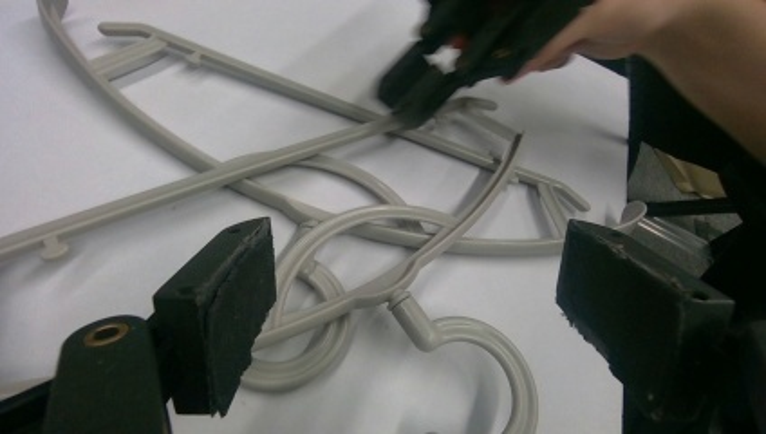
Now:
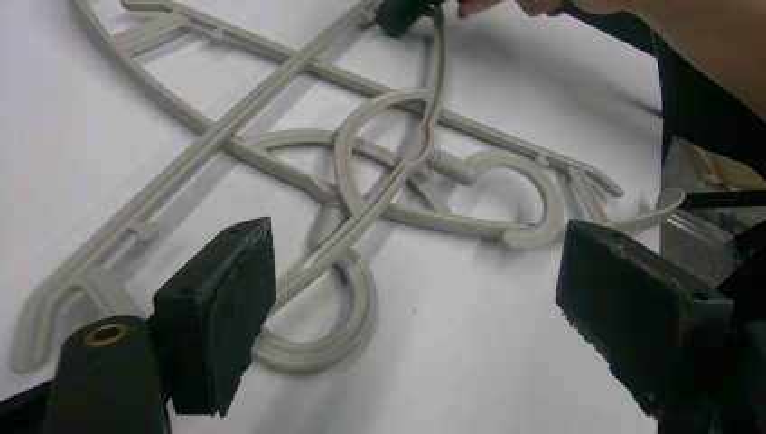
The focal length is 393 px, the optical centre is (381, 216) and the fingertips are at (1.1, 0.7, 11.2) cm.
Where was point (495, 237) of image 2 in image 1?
[464, 252]
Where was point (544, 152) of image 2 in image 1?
[514, 169]
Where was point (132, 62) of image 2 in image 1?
[109, 87]
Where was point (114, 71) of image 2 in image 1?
[92, 97]
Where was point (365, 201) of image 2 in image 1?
[341, 220]
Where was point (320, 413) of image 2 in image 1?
[299, 428]
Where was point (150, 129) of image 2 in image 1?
[128, 153]
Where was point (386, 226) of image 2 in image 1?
[363, 245]
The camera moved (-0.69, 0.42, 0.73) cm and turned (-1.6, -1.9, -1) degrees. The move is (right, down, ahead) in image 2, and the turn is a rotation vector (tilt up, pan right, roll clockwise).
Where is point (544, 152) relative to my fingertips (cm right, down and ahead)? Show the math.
Same point in image 1: (514, 169)
Lens distortion: small
Corrected for the turn = (514, 169) rotated by (1.6, 1.9, 1) degrees = (530, 160)
Disparity in x = 530 - 544 = -14 px
Pixels from centre = 530 - 381 = 149 px
Depth = (focal length · move right - pixels from centre · move ahead) / disparity = (393 · (-0.69) - 149 · 0.73) / (-14) = (-271.17 - 108.77) / (-14) = -379.94 / (-14) = 27.1 cm
Right of the camera ≈ 11.4 cm
Down from the camera ≈ -4.4 cm
Offset = (right, down, depth) - fingertips = (11.4, -4.4, 27.1) - (1.1, 0.7, 11.2) = (10.3, -5.1, 15.9) cm
Would the fingertips close on that exact spot? no
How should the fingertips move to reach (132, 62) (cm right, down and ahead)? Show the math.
Same point in image 1: (109, 87)
Lens distortion: small, but the point shifts too little to triangulate reliably
Depth ≈ 22.6 cm
Right of the camera ≈ -14.5 cm
Down from the camera ≈ -9.0 cm
Offset = (right, down, depth) - fingertips = (-14.5, -9.0, 22.6) - (1.1, 0.7, 11.2) = (-15.6, -9.7, 11.4) cm
Would the fingertips close on that exact spot? no
